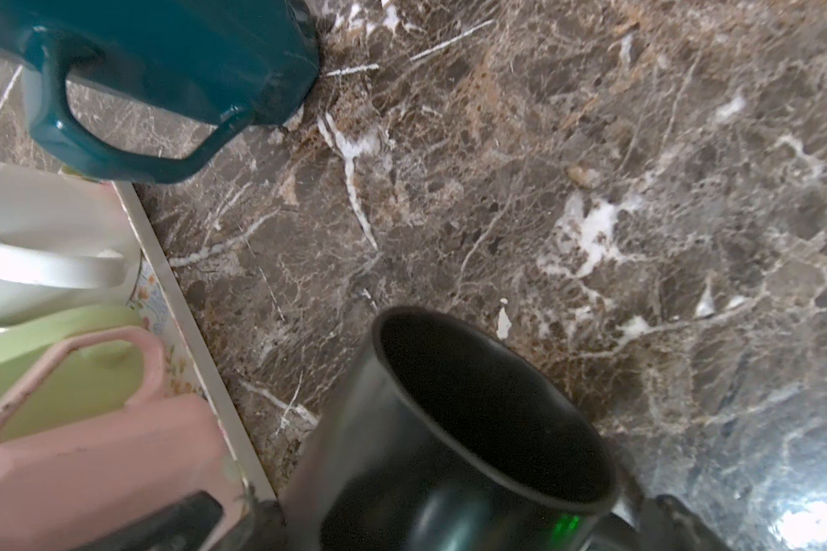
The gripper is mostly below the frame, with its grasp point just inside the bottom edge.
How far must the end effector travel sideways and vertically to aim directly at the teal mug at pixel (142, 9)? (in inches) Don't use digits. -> Four inches left; four inches up.
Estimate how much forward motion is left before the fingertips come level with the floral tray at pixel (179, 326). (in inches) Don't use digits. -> Five inches.
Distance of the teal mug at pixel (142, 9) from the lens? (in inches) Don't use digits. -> Five inches.
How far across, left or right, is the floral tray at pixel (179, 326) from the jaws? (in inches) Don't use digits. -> Six inches left.
